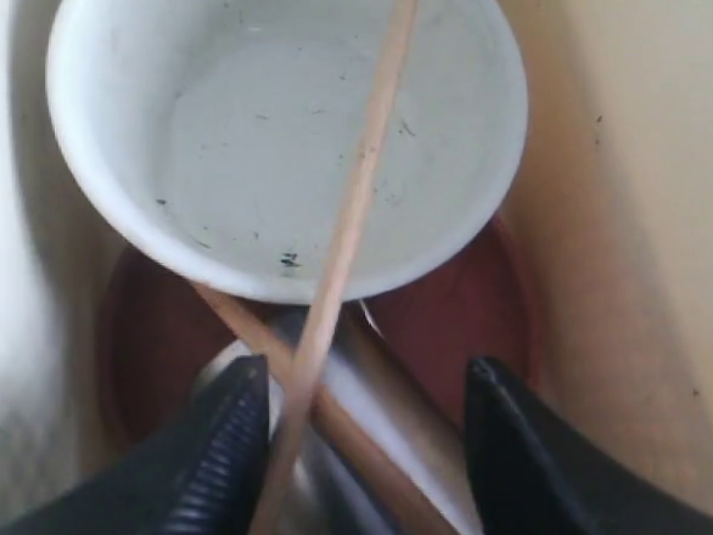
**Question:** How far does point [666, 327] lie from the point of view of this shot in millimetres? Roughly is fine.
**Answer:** I'd estimate 165 mm.

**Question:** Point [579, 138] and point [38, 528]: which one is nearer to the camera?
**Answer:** Point [38, 528] is nearer the lens.

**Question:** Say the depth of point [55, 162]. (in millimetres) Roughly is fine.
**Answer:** Roughly 171 mm from the viewpoint.

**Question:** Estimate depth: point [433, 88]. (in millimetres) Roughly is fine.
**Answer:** Close to 186 mm.

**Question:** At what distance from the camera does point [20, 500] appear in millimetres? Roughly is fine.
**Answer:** 134 mm from the camera.

